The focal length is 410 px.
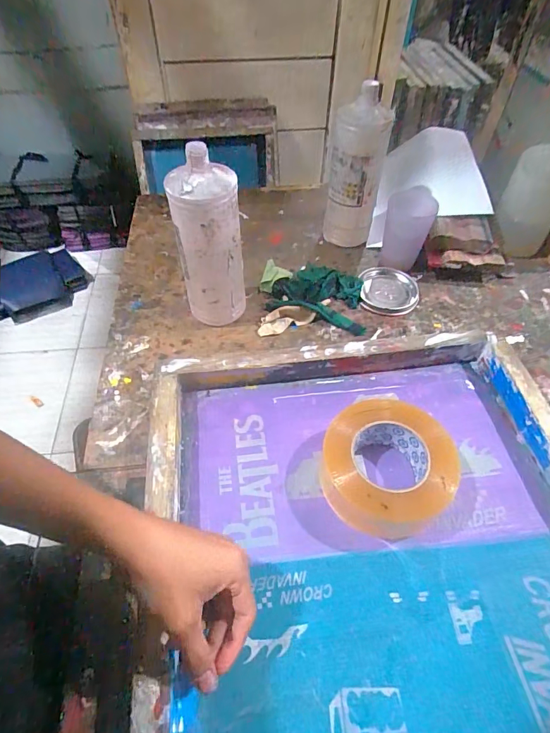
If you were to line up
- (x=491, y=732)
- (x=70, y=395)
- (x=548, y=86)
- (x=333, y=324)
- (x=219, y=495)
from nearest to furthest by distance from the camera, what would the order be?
(x=491, y=732)
(x=219, y=495)
(x=333, y=324)
(x=548, y=86)
(x=70, y=395)

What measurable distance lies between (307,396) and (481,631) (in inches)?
11.56

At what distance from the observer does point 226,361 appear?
518mm

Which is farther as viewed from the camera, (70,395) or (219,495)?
(70,395)

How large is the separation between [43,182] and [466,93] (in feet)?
5.124

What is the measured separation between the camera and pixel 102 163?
1.521m

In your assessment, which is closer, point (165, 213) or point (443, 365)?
point (443, 365)

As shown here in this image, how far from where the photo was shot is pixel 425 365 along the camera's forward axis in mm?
554

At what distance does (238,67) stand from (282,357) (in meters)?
1.286

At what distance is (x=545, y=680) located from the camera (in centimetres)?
34.7

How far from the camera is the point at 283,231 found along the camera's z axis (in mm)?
751

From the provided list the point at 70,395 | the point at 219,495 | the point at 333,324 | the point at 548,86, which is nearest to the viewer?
the point at 219,495

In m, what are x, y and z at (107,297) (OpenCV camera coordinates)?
(-0.607, -0.248, 1.495)

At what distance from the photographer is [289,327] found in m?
0.599

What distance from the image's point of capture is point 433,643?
0.365 meters

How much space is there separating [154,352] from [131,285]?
0.486 ft

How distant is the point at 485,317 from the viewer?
611 mm

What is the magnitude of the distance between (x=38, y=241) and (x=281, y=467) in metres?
1.644

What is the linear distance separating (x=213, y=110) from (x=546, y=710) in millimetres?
1520

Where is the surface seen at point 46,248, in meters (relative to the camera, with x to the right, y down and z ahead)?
(-0.903, -0.466, 1.634)

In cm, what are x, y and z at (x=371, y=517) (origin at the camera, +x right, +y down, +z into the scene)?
(10.1, 15.7, 43.1)

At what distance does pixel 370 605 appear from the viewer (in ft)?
1.258
